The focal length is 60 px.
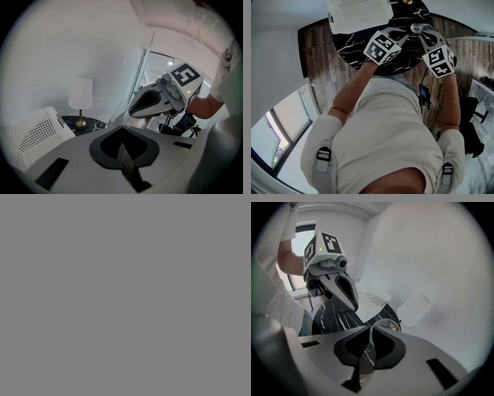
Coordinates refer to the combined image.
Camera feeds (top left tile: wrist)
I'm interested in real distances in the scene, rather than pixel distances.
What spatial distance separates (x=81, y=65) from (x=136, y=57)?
1172 mm

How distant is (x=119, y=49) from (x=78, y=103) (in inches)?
32.64

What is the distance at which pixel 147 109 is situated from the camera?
0.126m

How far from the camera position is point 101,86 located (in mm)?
697

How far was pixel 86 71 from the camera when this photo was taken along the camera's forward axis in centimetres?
45.1

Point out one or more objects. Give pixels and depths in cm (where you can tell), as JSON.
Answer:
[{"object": "white shade", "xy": [80, 93], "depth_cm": 27.5}, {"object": "cup", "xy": [118, 113]}, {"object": "basket", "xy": [33, 136]}]

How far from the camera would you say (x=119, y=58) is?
0.745 meters

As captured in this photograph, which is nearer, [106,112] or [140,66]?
[106,112]

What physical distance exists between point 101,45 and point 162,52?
1.793 metres

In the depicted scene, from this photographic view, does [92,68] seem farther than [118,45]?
No

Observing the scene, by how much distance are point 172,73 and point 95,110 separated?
2.806ft

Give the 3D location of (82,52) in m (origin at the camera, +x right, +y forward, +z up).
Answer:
(-0.322, 0.340, 0.370)

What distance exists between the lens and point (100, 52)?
0.482m

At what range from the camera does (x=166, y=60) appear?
1354 mm

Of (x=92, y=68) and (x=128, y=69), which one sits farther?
(x=128, y=69)

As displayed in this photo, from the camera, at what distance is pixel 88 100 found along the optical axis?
321 mm

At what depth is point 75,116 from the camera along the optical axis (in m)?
0.439

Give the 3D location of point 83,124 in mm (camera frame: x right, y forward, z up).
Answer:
(-307, 384, -221)
